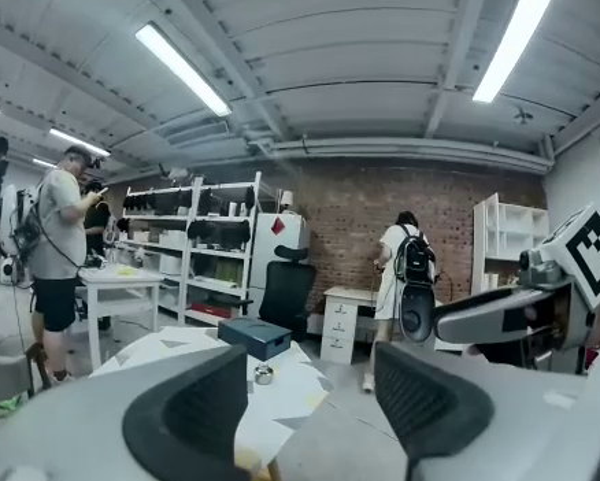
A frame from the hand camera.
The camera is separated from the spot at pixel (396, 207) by 2.50 m.
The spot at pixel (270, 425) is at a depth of 0.33 m.
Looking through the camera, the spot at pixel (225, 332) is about 0.71 m away.
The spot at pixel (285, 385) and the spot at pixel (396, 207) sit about 2.54 m from each other.
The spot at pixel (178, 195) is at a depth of 2.81 m.
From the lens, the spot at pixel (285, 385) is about 0.49 m away.
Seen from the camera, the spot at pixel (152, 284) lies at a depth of 1.42 m.
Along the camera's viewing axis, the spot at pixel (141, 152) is 3.77 m out.
